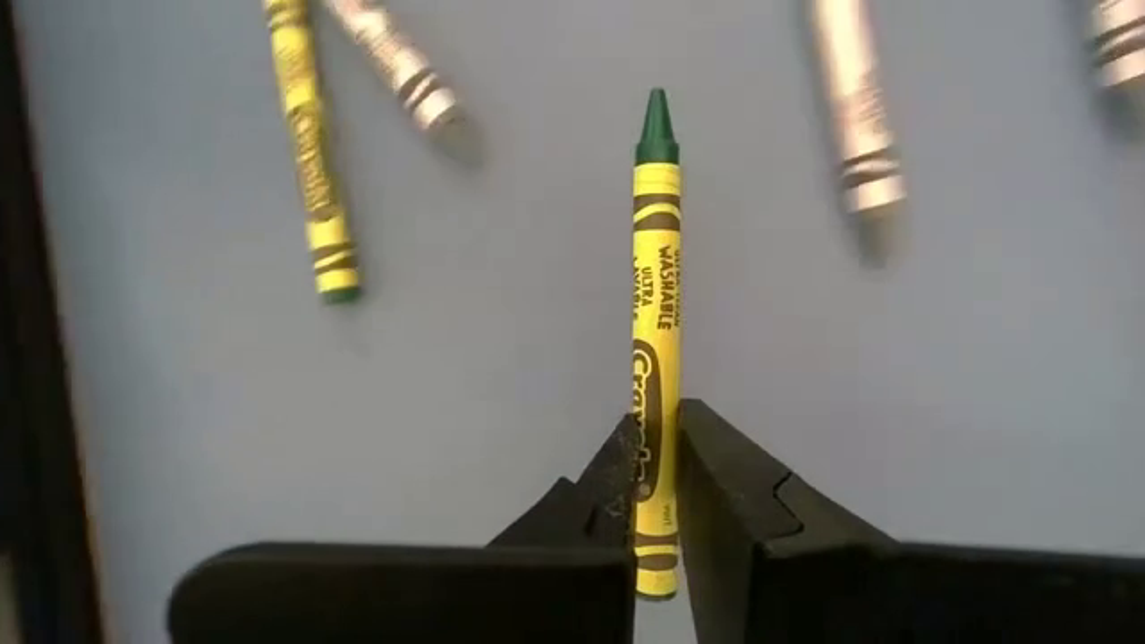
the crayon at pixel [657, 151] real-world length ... 9 centimeters.
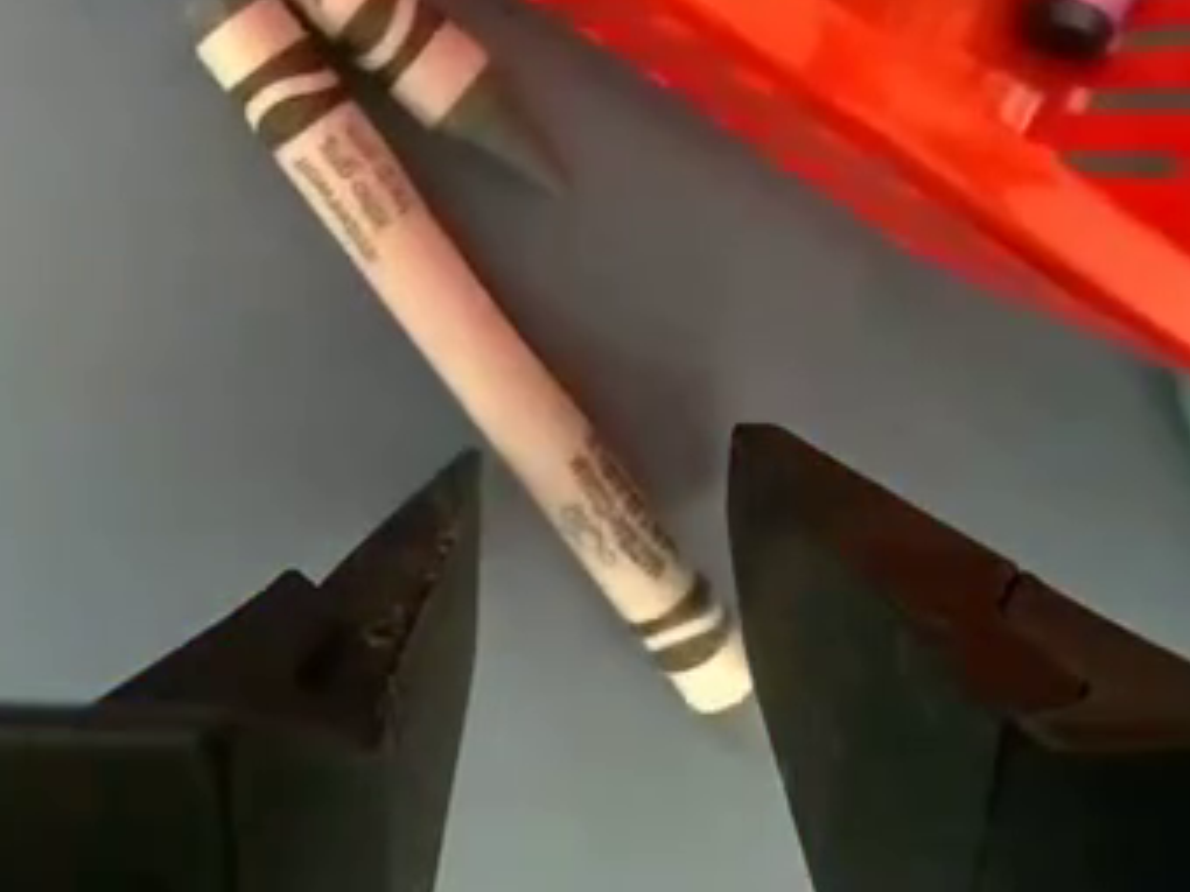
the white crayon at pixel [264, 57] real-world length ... 8 centimeters.
